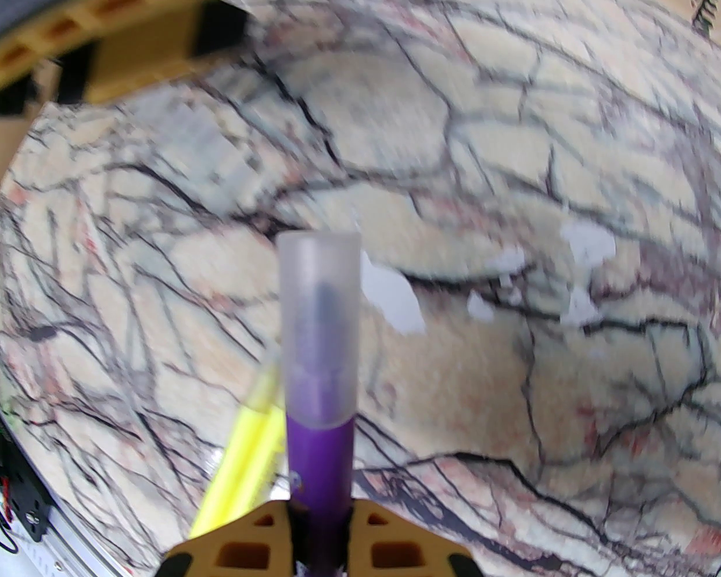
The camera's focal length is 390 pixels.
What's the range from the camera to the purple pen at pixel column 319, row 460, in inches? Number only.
2.8
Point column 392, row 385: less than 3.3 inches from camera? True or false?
false
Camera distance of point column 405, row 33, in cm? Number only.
23.7
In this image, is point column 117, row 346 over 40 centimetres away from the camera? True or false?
false
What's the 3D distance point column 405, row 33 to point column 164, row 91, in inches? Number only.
8.1
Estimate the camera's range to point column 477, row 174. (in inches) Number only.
8.0
